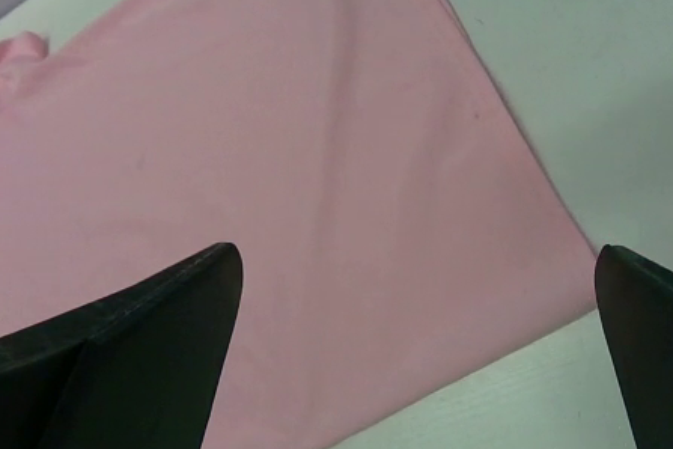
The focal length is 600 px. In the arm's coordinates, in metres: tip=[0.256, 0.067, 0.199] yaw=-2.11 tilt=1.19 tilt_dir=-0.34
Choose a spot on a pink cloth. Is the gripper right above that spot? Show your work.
Pink cloth: at (289, 101)
Where the gripper would land: (570, 300)
Offset right in the picture ≈ -0.200 m
Offset up in the picture ≈ 0.152 m
Picture right, in the arm's axes = (cos(yaw), sin(yaw)) = (cos(-2.11), sin(-2.11)) = (-0.513, -0.858)
Picture up, in the arm's axes = (-sin(yaw), cos(yaw)) = (0.858, -0.513)
Move = offset right · picture right + offset up · picture up = -0.200 · (-0.513, -0.858) + 0.152 · (0.858, -0.513) = (0.233, 0.094) m
Target = tip + move = (0.256, 0.067) + (0.233, 0.094) = (0.489, 0.161) m
Distance to move = √(0.233² + 0.094²) = 0.251 m
Lined up (within 0.02 m)? 0.251 ≥ 0.02, so no
